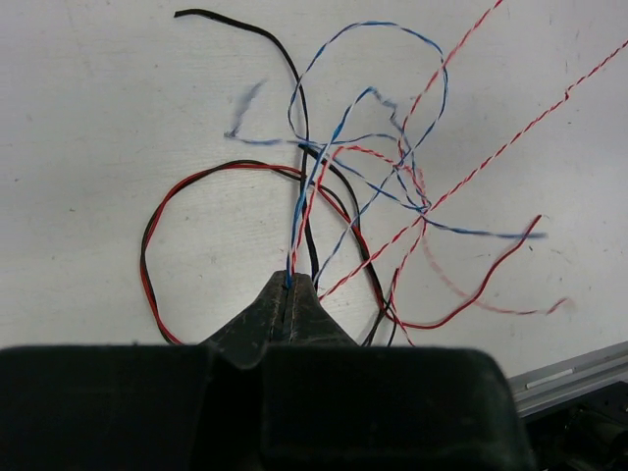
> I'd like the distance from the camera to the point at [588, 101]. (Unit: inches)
roughly 19.0 in
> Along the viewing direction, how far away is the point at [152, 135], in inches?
roughly 13.5 in
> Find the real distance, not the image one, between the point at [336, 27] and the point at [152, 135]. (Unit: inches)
roughly 8.3 in
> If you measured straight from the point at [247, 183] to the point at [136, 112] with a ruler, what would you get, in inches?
roughly 4.6 in
